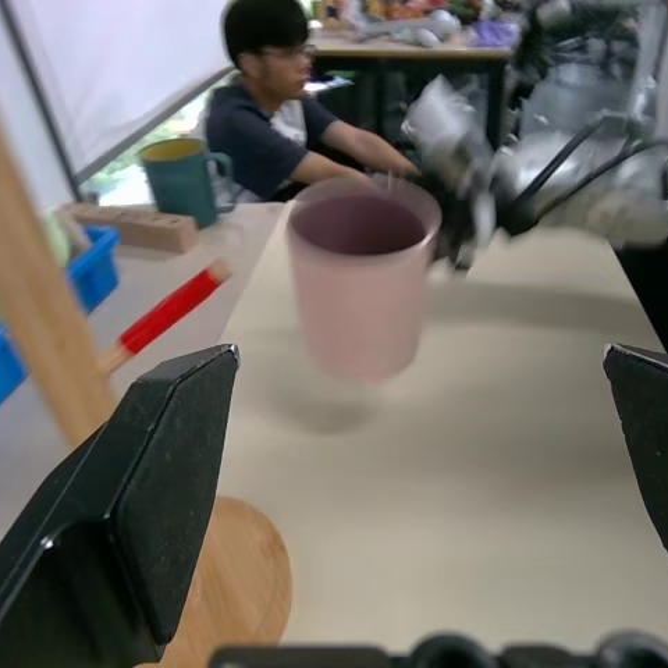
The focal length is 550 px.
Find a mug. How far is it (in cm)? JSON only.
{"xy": [174, 163], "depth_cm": 68.5}
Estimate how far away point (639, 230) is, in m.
0.385
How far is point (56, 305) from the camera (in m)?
0.190
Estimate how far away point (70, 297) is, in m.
0.197
